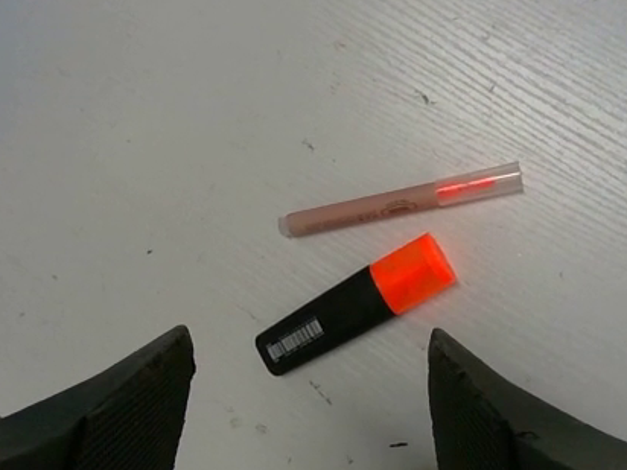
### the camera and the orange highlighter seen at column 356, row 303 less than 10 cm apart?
No.

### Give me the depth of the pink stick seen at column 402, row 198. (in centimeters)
Looks like 28.0 cm.

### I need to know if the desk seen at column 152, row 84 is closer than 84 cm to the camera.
Yes.

